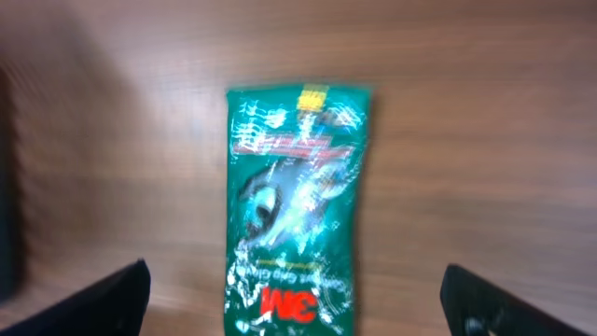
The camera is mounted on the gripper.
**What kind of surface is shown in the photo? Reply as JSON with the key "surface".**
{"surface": "brown wood-look surface"}

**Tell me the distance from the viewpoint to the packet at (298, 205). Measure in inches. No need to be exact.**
11

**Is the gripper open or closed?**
Open

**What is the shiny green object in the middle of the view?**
It is a small, shiny packet with printed pictures and lettering on it.

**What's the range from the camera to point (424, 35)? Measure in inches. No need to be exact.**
11

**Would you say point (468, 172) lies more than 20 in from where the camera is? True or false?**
False.

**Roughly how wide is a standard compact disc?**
About 12 cm across

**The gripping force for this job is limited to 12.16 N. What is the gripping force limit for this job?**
The gripping force limit is 12.16 N.

